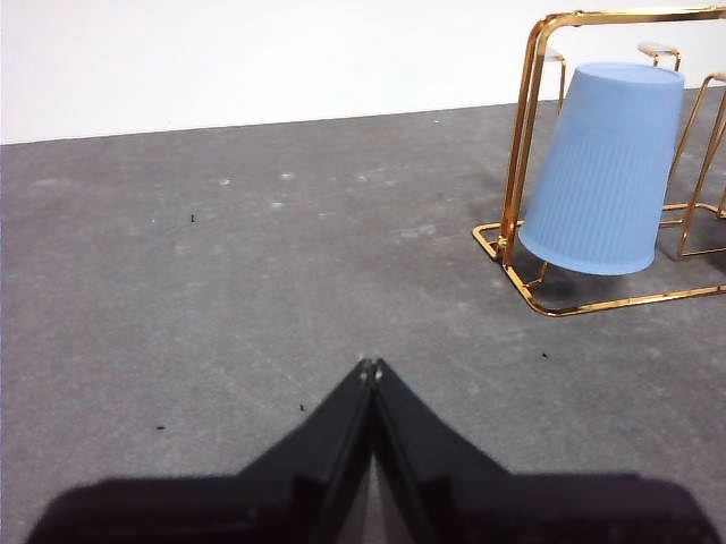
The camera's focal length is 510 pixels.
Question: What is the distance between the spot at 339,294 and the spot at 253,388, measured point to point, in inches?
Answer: 4.0 inches

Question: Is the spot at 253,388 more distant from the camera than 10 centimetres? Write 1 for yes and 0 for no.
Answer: 1

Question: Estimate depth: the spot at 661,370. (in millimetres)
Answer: 303 millimetres

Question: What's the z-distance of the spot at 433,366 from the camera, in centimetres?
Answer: 30.9 centimetres

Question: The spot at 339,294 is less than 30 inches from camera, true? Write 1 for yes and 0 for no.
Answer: 1

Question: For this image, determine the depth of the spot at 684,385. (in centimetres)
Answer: 29.2 centimetres

